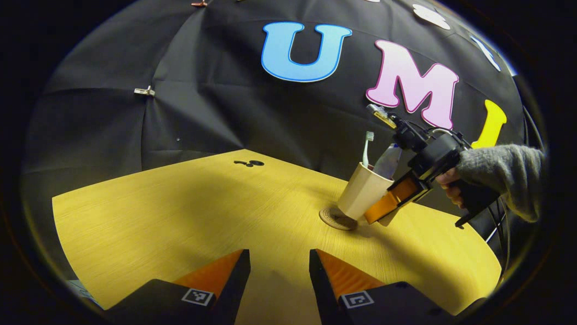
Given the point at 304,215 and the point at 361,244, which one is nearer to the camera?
the point at 361,244

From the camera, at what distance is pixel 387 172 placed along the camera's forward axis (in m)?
0.282

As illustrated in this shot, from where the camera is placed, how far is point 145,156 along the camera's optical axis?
523 mm

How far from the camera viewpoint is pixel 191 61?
55.8 cm

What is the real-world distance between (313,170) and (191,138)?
0.519 meters

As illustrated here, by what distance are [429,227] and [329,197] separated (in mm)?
370

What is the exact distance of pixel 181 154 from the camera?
63.2 centimetres

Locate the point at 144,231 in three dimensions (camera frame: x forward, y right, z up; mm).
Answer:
(170, -207, -107)

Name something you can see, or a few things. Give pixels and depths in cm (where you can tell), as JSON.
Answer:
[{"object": "grey sleeve", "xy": [503, 170]}, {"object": "bare yellow counter", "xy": [180, 214], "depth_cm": 23.7}, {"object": "round coaster", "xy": [331, 218], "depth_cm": 35.1}, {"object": "beige cup", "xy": [361, 191], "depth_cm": 28.7}]

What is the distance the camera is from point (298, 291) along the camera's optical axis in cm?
15.6

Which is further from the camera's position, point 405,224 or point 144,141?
point 144,141

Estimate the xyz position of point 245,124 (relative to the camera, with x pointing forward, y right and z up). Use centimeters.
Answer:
(66.5, -17.0, 17.2)

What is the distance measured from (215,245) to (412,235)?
44.9 centimetres

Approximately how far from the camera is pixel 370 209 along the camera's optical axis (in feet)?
0.948

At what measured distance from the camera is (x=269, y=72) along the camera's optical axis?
0.556 m

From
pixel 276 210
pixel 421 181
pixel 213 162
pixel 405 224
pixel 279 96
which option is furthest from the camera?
pixel 279 96

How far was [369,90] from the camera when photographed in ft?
1.637

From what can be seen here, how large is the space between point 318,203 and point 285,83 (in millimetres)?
467
